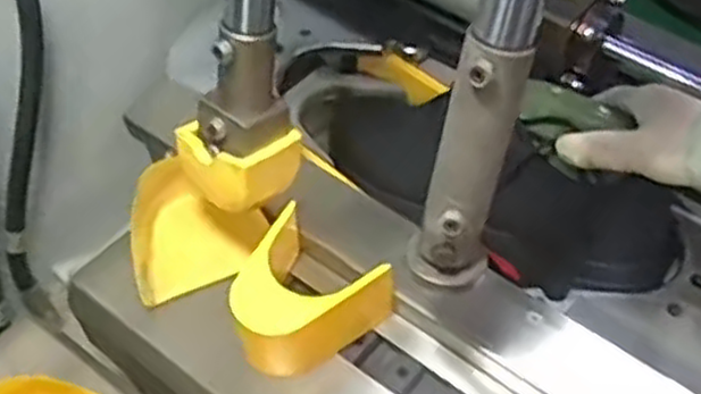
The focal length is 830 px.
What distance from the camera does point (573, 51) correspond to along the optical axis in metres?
0.625

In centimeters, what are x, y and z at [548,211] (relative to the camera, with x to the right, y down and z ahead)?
(14.5, 1.1, 59.9)

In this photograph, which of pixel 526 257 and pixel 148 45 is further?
pixel 148 45

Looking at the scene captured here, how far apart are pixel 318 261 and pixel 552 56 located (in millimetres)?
242

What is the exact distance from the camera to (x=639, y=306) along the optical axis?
567 millimetres

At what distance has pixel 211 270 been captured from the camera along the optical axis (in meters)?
0.592

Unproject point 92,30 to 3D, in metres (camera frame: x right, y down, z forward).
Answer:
(-0.234, -0.152, 0.779)

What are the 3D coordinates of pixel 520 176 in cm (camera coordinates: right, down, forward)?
(12.4, -1.5, 59.4)

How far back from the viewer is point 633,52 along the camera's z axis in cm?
63.0

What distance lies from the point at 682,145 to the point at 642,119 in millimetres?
46

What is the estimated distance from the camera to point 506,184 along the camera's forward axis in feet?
1.952

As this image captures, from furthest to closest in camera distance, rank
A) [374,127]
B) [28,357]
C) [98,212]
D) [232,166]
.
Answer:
[98,212], [374,127], [28,357], [232,166]

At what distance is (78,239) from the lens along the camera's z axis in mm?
865

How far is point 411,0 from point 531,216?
0.232 metres

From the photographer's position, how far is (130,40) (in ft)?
2.606

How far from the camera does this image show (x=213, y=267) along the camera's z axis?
1.942 ft

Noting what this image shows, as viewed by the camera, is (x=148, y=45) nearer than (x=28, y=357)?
No

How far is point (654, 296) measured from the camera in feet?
1.876

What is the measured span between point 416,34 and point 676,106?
265mm

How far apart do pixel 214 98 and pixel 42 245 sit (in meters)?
0.408

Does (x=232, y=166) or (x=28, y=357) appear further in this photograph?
(x=28, y=357)

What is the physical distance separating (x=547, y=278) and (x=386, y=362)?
0.135m

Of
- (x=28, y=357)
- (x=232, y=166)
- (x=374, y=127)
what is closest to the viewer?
(x=232, y=166)
